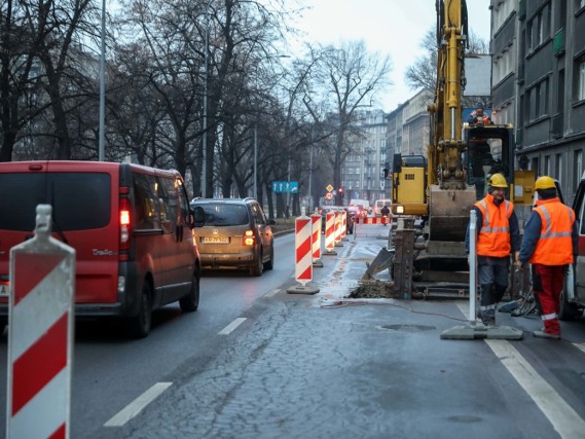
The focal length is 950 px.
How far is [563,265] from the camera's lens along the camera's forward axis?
10690 mm

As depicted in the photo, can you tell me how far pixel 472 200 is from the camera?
17.7 metres

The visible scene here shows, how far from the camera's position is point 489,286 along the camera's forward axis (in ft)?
35.4

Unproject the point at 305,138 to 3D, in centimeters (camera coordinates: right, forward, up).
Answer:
(78, 5543, 474)

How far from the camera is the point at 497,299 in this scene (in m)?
11.0

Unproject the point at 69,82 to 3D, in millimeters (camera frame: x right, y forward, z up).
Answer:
(-5859, 25011, 3591)

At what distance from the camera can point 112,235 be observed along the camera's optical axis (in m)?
10.2

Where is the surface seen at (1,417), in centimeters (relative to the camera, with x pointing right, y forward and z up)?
(-204, 667, -139)

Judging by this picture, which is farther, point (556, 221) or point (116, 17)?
point (116, 17)

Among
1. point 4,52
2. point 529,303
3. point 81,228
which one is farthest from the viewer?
point 4,52

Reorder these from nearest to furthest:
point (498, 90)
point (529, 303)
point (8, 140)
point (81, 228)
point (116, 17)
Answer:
point (81, 228) → point (529, 303) → point (8, 140) → point (116, 17) → point (498, 90)

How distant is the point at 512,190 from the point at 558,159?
20.5 metres

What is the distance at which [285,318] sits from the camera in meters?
12.6

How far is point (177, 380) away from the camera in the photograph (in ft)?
26.4

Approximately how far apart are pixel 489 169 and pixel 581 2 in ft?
60.5

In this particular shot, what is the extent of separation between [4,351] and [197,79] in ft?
92.6

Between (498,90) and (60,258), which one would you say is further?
(498,90)

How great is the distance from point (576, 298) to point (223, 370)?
531cm

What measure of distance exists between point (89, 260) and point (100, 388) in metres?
2.63

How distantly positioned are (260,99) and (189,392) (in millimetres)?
29639

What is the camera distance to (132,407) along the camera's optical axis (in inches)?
275

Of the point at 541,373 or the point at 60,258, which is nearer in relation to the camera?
the point at 60,258

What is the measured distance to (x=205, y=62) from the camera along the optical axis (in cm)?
3652
